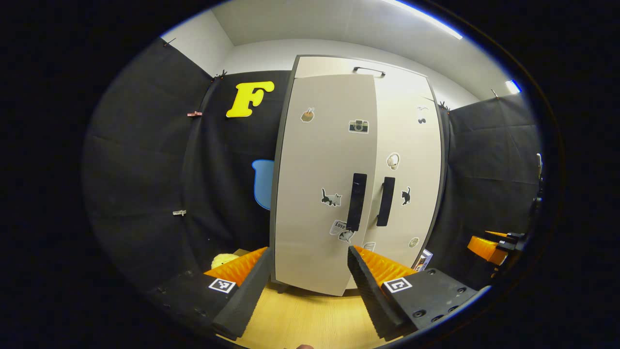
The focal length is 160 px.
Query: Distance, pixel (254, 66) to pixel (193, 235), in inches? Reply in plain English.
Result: Taking depth into account, pixel (254, 66) and pixel (193, 235) are 56.5in apart.
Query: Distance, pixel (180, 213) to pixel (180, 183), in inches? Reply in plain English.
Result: Taking depth into account, pixel (180, 213) and pixel (180, 183) are 8.3in apart.
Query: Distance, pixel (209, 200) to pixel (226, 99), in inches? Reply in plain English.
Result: Taking depth into account, pixel (209, 200) and pixel (226, 99) are 29.3in apart.
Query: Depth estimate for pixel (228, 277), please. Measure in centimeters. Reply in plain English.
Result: Relative to the camera, pixel (228, 277) sits at a depth of 7.9cm.
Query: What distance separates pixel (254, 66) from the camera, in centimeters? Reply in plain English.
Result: Along the camera's viewing axis, pixel (254, 66) is 81.1cm out.
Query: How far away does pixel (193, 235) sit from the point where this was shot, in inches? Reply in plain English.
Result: Relative to the camera, pixel (193, 235) sits at a depth of 30.1in.
